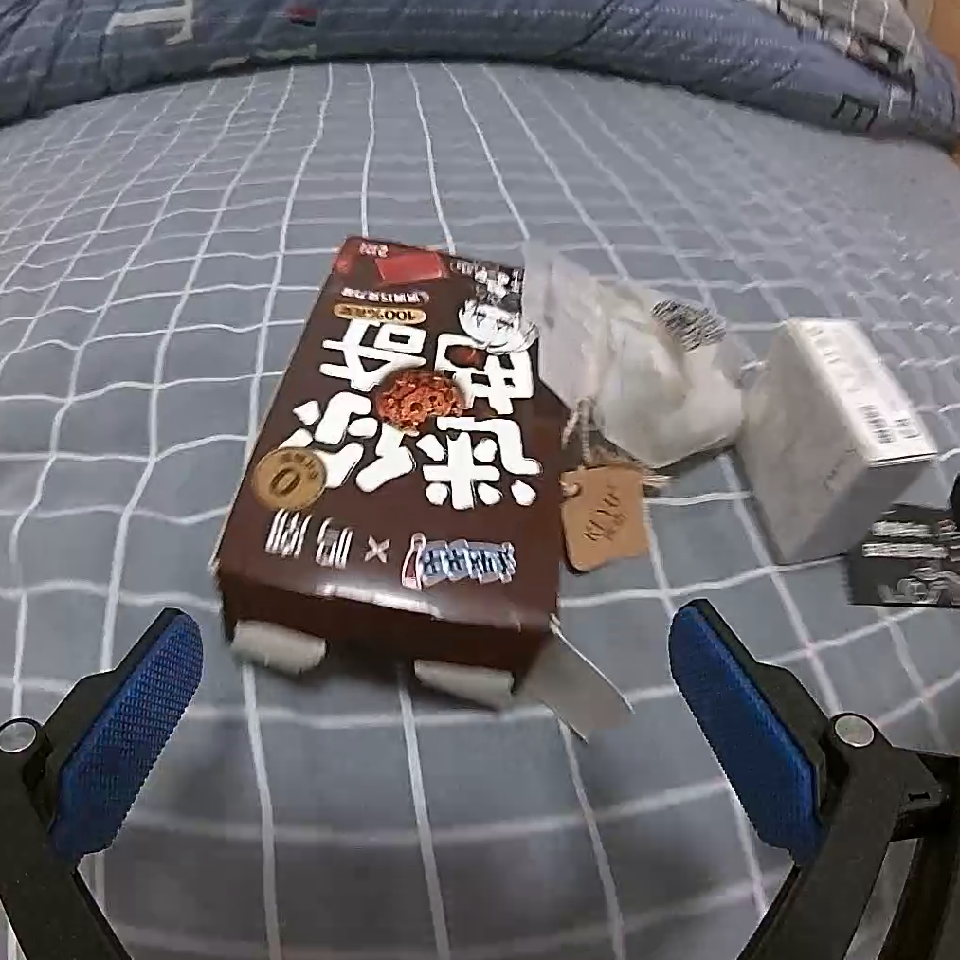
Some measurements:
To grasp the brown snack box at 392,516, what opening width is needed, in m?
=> About 0.089 m.
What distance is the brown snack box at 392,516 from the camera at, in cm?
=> About 15.6 cm.
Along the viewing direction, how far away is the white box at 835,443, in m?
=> About 0.163 m.
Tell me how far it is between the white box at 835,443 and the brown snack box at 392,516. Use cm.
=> About 14.8 cm.
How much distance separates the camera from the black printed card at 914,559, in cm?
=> About 19.6 cm.
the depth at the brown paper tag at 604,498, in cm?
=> About 20.2 cm.
